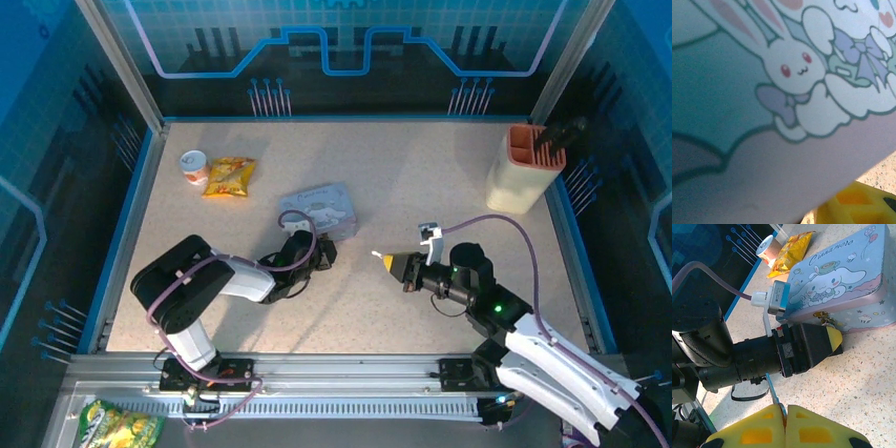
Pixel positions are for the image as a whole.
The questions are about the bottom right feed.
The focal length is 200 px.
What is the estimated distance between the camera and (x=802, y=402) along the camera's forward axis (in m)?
0.311

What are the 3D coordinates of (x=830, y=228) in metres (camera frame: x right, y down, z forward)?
(0.119, -0.275, 0.520)

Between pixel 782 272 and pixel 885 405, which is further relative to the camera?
pixel 782 272

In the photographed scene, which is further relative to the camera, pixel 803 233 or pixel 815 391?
pixel 803 233

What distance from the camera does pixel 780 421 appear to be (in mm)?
74

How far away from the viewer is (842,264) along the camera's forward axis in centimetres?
28.5

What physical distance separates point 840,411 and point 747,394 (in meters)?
0.220

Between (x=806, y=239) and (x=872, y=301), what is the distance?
0.353 metres

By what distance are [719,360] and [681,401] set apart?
0.093 metres

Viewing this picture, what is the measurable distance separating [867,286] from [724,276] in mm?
648

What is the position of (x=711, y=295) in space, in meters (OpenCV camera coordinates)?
(-0.270, -0.150, 0.752)

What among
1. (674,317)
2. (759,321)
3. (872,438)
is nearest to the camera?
(674,317)

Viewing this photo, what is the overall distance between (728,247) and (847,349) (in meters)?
0.654

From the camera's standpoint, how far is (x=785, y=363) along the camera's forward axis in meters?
0.241

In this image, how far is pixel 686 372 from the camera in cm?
23.3

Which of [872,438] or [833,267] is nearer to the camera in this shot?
[872,438]

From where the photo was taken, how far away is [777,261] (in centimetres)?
55.9

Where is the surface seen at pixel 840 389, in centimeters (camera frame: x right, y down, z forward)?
(7.8, 7.5, 27.7)

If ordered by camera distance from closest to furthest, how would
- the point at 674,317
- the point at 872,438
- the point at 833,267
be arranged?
the point at 674,317 < the point at 872,438 < the point at 833,267

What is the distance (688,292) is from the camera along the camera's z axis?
704 mm

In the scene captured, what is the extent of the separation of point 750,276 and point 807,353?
62.6 centimetres

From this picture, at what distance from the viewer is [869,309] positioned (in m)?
0.248

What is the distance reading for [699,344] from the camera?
0.193 metres
